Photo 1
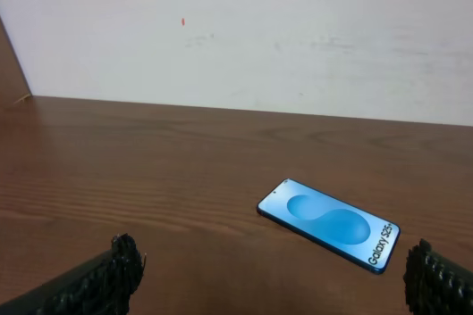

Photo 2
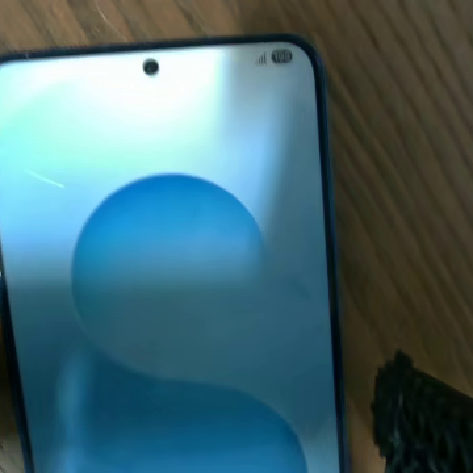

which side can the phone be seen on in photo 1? right
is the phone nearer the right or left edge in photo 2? left
